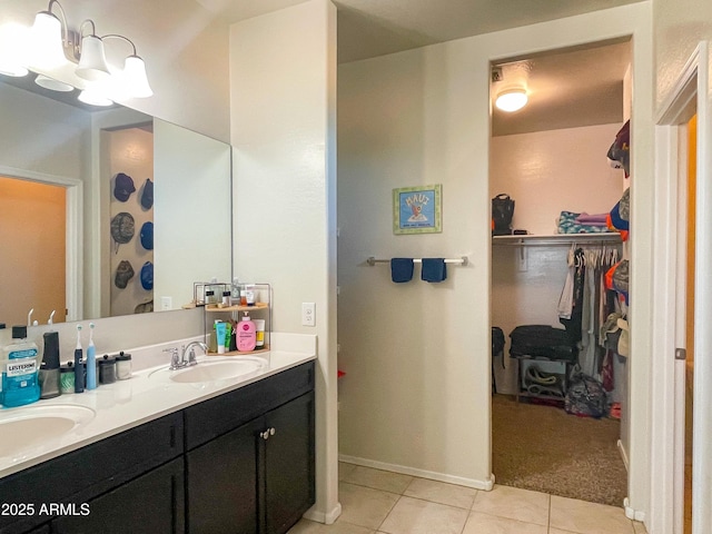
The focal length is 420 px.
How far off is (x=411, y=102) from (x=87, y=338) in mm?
2289

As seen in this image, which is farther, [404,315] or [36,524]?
[404,315]

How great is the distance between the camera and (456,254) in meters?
2.67

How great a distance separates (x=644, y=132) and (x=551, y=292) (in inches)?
98.4

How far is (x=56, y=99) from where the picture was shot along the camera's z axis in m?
1.70

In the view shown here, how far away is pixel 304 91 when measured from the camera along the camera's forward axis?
2295mm

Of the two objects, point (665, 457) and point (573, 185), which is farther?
point (573, 185)

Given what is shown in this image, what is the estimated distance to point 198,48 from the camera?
2.30 m

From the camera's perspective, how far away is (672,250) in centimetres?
207

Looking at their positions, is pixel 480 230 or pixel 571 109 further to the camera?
pixel 571 109

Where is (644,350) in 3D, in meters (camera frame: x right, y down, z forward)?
(1.55, 0.45, 2.27)

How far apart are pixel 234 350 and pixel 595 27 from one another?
268cm

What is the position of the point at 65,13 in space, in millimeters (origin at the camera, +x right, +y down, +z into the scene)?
(-1149, -999, 1669)

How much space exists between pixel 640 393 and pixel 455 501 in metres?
1.18

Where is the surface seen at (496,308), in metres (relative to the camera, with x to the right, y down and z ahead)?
(1.57, 0.47, 4.73)

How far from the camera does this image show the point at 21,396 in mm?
1392

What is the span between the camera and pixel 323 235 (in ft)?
7.37

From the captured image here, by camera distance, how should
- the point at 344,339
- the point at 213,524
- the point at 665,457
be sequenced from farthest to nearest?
1. the point at 344,339
2. the point at 665,457
3. the point at 213,524

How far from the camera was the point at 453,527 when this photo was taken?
7.22 feet

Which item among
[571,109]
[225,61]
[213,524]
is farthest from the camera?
[571,109]

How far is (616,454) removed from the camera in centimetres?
309

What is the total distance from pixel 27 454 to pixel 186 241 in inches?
54.7

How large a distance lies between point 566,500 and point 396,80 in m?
2.81
